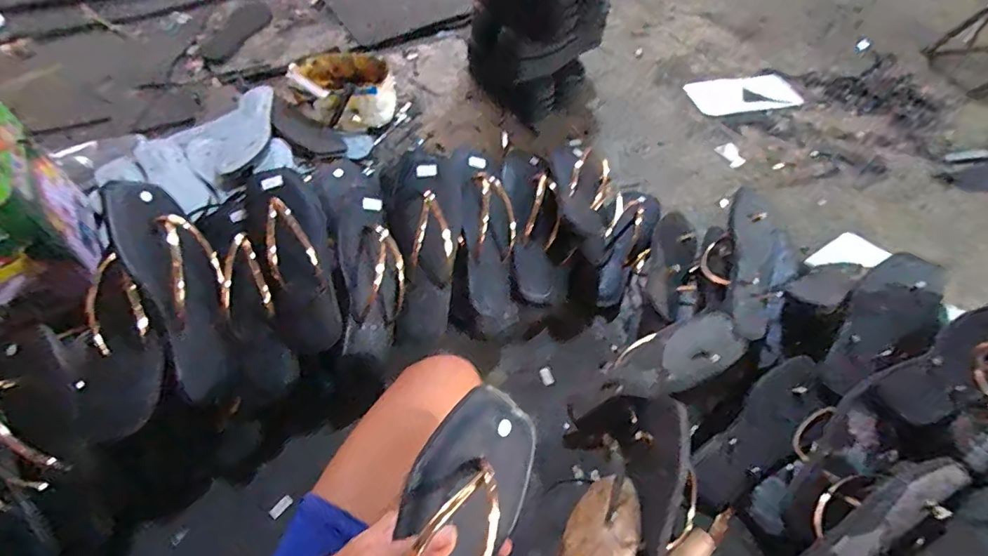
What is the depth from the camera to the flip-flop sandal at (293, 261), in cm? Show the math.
Edge pixels: (274, 169), (314, 355)
Real size parallel to the image plane ≈ 23.7 cm
Size in the image = √((314 - 274)² + (355 - 169)²) = 190 px
Focal length ≈ 490 px
Depth = focal length · real size / size in the image = 490 · 23.7 / 190 = 61.1 cm
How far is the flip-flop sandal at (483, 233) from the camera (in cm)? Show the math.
Edge pixels: (481, 153), (487, 339)
Real size parallel to the image plane ≈ 26.6 cm
Size in the image = √((487 - 481)² + (339 - 153)²) = 186 px
Depth = focal length · real size / size in the image = 490 · 26.6 / 186 = 70.1 cm
